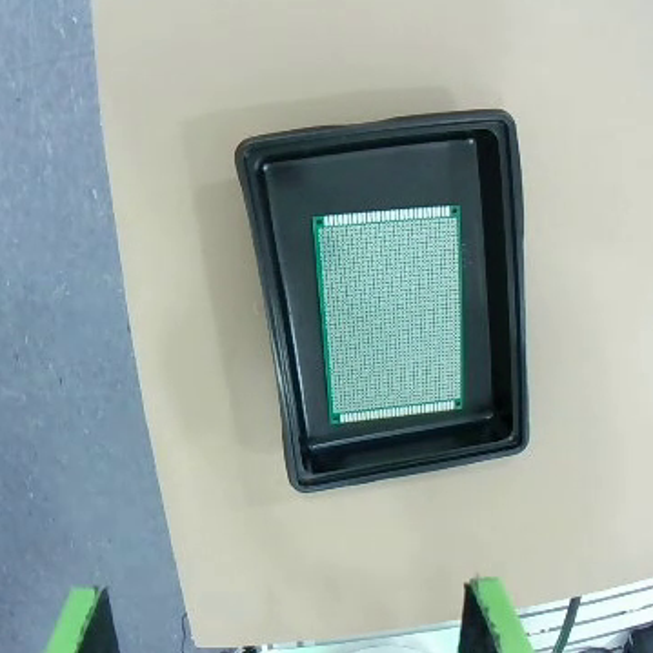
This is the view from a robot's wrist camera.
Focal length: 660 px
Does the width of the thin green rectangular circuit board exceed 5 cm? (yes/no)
Yes.
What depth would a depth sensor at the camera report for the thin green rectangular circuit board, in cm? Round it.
36 cm.
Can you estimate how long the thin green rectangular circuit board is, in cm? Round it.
12 cm.
